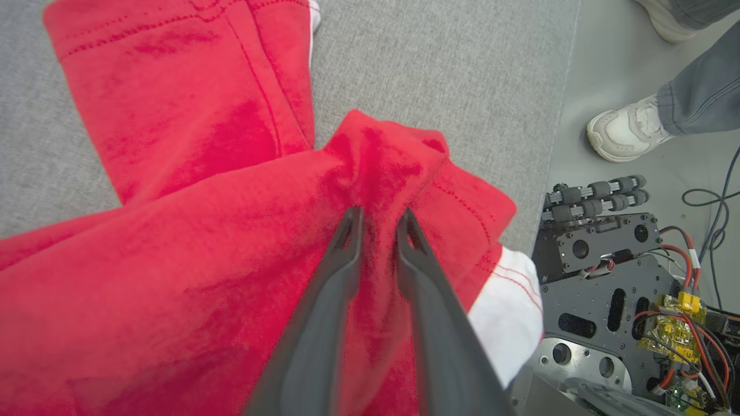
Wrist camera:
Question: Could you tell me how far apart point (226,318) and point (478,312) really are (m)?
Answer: roughly 0.100 meters

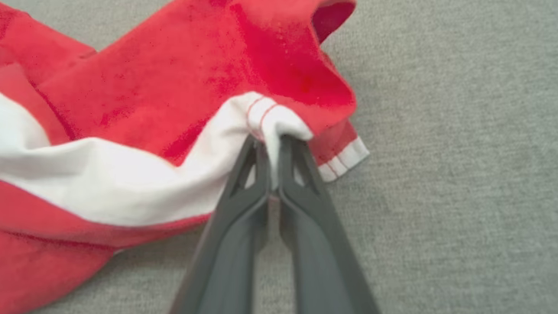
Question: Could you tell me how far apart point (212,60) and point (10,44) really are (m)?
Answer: roughly 0.113 meters

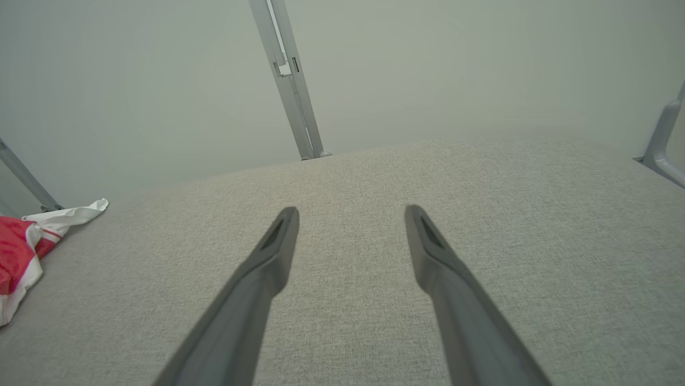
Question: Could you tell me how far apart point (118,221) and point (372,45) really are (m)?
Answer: roughly 0.618 meters

